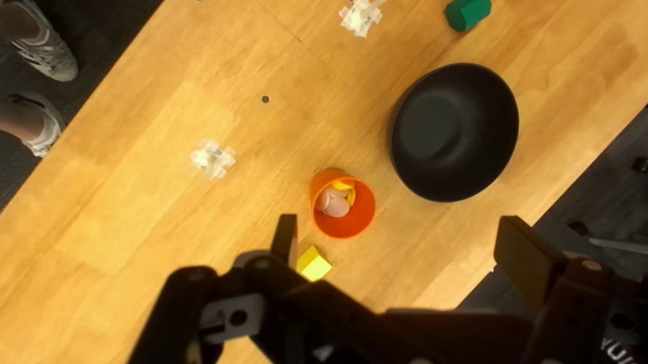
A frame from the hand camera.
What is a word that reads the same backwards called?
A palindrome
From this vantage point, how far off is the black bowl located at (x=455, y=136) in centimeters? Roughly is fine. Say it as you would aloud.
Fifty-two centimetres
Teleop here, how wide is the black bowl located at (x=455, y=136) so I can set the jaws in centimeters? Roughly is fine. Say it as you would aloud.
Seventeen centimetres
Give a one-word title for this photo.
Tabletop
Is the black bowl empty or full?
The black bowl is empty.
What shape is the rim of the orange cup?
Round
